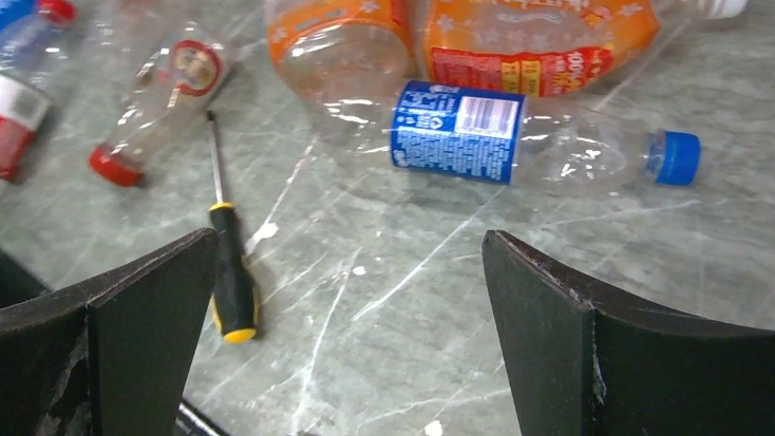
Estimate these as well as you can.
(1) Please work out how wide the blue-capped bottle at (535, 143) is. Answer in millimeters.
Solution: 53 mm
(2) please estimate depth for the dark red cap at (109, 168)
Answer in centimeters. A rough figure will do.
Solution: 36 cm
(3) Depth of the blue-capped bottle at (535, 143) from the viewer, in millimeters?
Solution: 262 mm
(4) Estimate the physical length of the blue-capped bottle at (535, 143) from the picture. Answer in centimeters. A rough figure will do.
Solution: 25 cm
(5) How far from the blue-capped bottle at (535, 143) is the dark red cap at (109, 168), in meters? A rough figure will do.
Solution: 0.32 m
